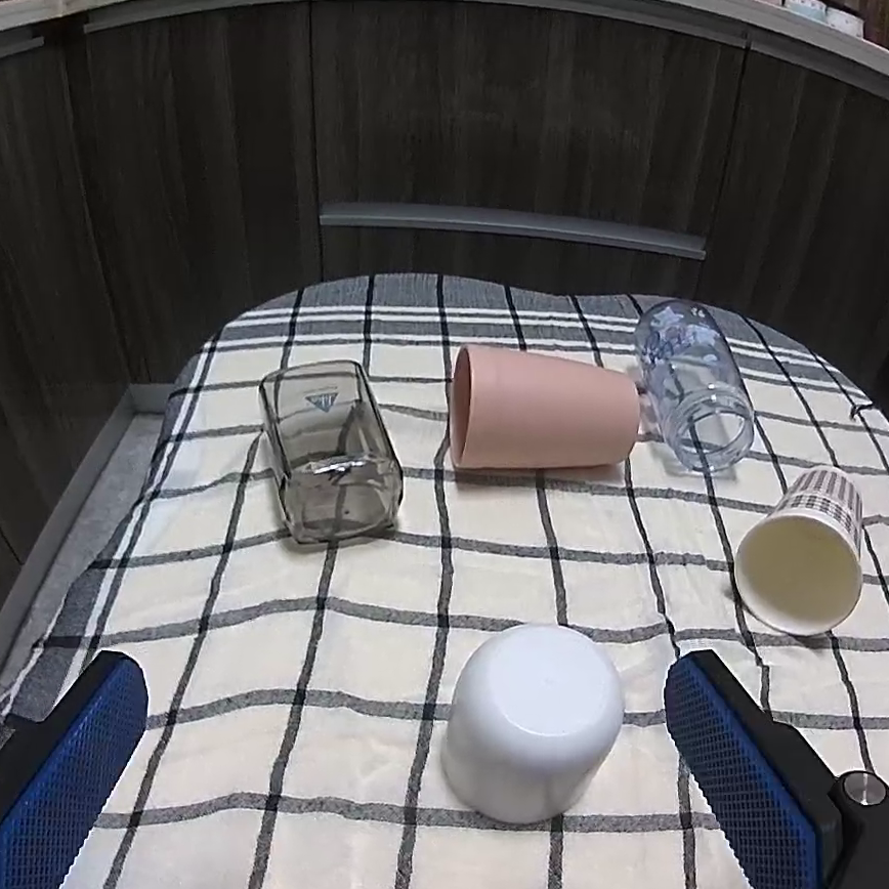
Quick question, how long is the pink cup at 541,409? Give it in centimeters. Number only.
11.7
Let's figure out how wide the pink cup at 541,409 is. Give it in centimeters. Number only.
6.7
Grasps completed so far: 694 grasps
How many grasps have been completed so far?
694 grasps
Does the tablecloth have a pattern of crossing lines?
Yes, it does.
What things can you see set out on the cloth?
There is a pink cup, a paper cup, a clear bottle, a smoky see-through container and an upside-down white cup.
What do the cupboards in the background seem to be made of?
They seem to be made of dark wood or a wood-look material.
